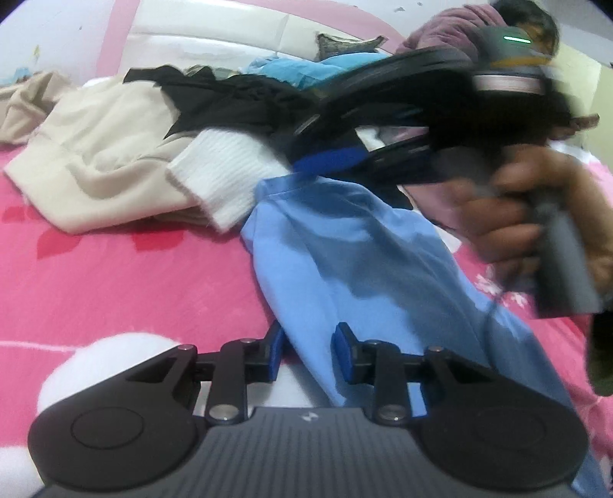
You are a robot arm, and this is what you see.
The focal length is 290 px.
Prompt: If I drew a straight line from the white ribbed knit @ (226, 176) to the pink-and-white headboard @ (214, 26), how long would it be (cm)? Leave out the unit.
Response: 97.3

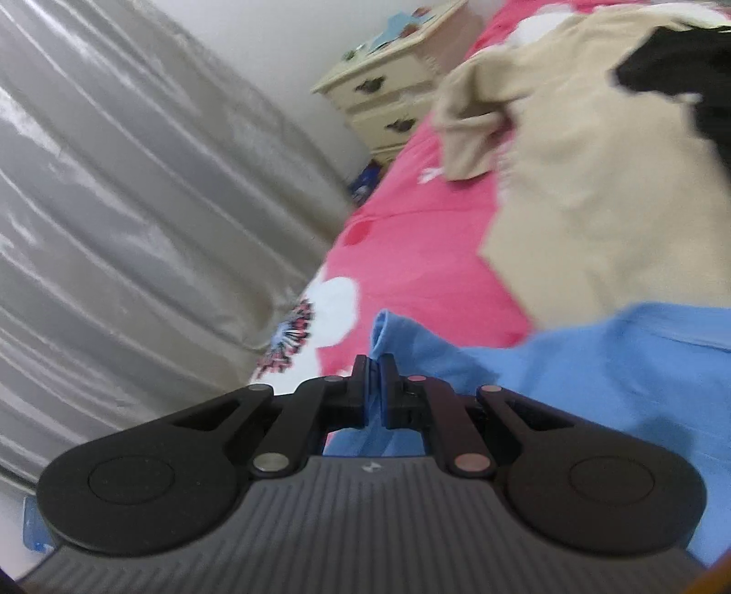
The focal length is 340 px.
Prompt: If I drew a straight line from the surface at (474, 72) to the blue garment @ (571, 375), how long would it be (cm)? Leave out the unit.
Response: 31.1

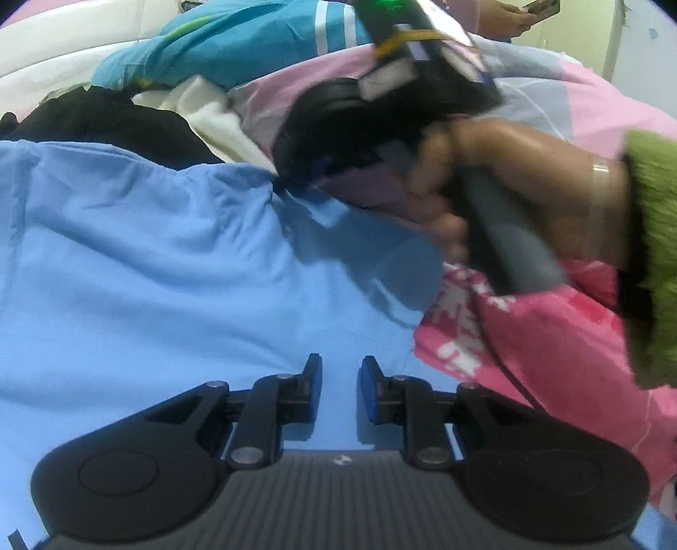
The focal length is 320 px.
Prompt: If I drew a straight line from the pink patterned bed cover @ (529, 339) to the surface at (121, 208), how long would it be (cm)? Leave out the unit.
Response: 27.3

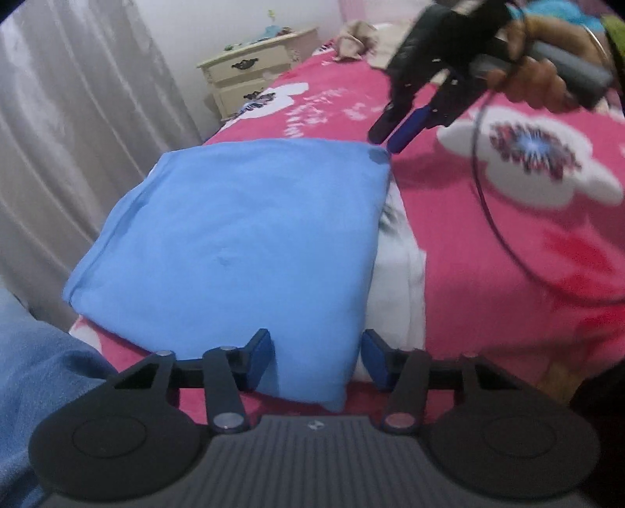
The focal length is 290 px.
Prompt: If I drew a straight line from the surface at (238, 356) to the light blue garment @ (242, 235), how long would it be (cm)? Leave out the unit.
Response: 14.9

